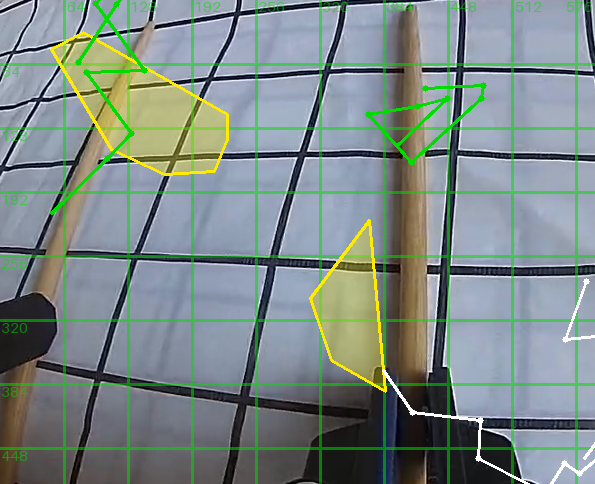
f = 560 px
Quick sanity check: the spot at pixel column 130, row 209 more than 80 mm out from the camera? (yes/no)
Yes

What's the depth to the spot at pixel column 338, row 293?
About 145 mm from the camera.

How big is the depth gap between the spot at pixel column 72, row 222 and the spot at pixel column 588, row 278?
Roughly 63 mm.

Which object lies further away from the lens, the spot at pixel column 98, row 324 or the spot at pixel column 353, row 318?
The spot at pixel column 98, row 324 is the farther one.

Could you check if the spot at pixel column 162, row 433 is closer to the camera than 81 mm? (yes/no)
No

